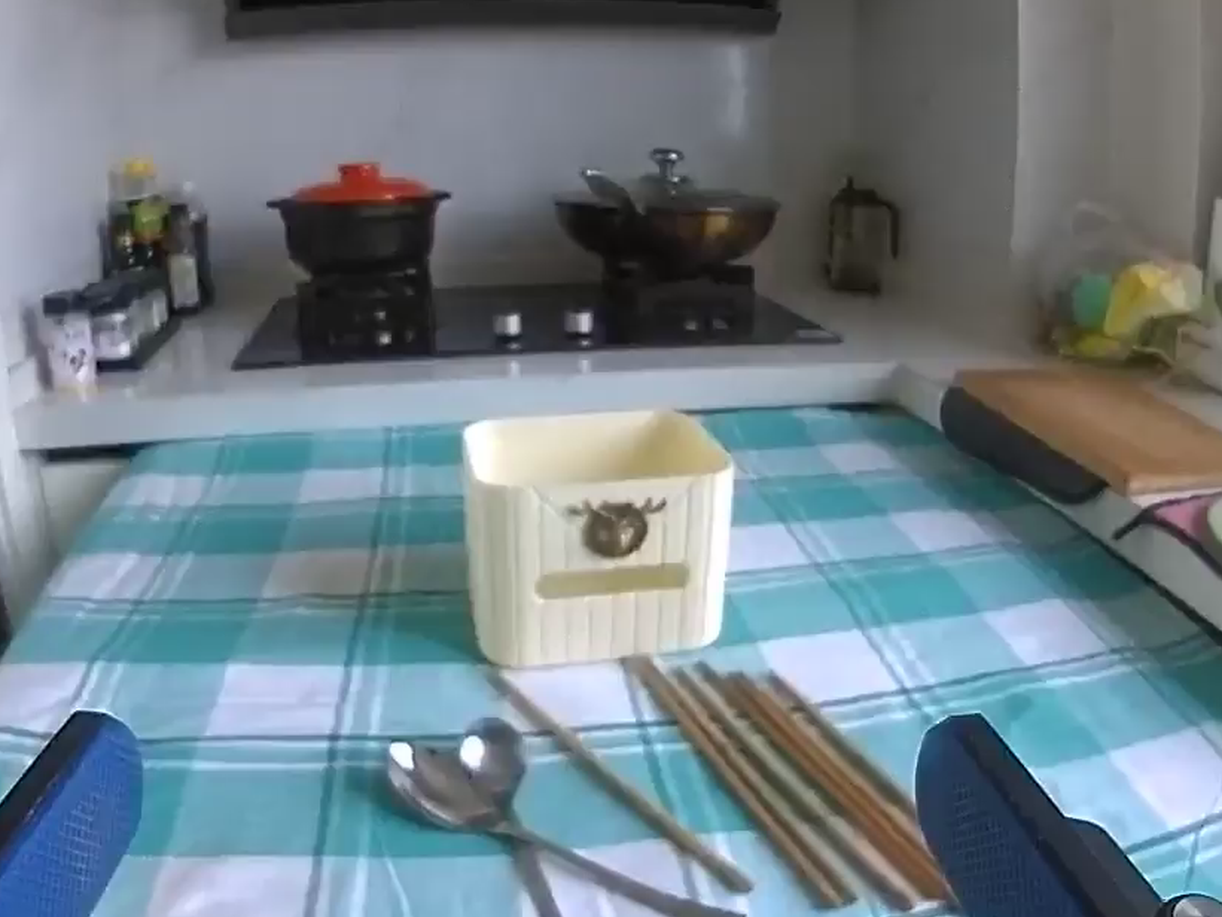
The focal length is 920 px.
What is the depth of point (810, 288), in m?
1.48
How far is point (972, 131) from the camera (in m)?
1.15
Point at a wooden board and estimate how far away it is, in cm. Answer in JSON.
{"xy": [1142, 444], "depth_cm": 70.2}
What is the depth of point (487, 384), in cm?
97.9
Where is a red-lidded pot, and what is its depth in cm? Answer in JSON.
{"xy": [356, 222], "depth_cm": 113.4}
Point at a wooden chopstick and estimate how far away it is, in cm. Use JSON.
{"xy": [703, 853], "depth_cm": 40.9}
